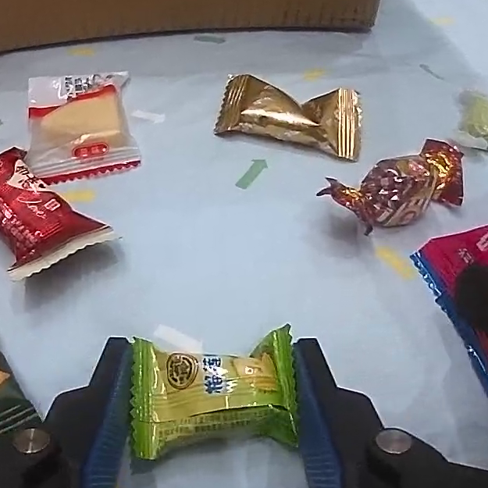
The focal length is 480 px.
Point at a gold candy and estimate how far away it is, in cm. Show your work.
Pixel: (284, 114)
Edges: (221, 99), (361, 128)
Size in pixels = √((361 - 221)² + (128 - 99)²) = 143 px
True size ≈ 5.6 cm
Depth = focal length · true size / size in pixels = 480 · 5.6 / 143 = 18.8 cm
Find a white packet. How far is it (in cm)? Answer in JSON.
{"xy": [81, 122], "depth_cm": 17.5}
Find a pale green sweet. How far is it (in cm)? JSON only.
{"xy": [479, 118], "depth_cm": 18.0}
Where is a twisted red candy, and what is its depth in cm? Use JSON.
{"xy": [397, 192], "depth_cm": 14.7}
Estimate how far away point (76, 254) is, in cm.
14.9
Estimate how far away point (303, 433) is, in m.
0.101
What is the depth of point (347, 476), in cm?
7.2
